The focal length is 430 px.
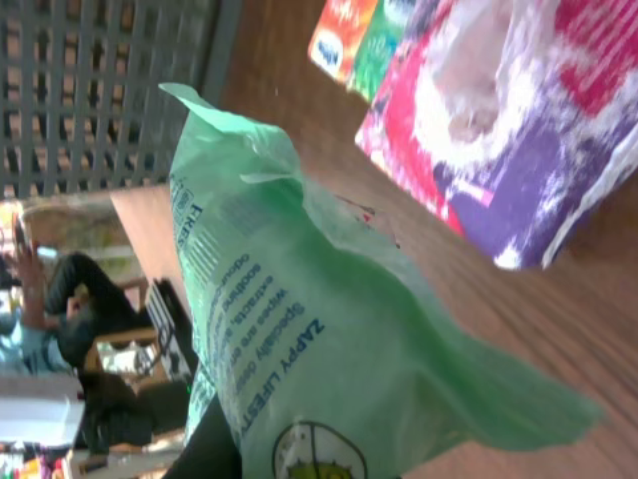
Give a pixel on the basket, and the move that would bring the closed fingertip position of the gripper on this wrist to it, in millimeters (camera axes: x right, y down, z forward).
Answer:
(67, 92), offset (-222, -170, 279)

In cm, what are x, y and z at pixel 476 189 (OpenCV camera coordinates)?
(7.2, -2.3, 20.7)

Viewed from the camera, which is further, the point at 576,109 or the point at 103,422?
the point at 103,422

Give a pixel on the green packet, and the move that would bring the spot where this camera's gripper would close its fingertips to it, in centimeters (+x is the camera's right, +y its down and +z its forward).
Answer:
(306, 331), offset (0.8, -1.9, -2.1)

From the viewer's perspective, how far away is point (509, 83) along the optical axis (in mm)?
185

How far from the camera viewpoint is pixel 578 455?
0.766 ft

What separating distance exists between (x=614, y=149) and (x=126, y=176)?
0.44 meters

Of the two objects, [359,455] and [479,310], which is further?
[479,310]

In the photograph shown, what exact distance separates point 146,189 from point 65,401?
37.7cm

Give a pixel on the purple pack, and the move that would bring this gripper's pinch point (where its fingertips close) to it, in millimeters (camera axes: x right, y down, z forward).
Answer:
(545, 120), offset (99, -81, 84)

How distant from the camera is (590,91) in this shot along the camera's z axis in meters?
0.17

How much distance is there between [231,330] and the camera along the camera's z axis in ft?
0.25

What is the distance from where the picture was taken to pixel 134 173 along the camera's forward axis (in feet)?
1.53

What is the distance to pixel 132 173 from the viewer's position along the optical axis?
46.6 cm

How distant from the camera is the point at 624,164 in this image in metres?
0.18

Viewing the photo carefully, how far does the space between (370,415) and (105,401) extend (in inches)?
18.38

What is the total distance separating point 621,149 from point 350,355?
15.7cm

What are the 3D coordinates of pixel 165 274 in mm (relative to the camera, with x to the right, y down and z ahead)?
(-238, 55, 649)

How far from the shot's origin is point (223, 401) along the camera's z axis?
73 mm

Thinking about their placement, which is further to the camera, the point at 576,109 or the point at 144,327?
the point at 144,327
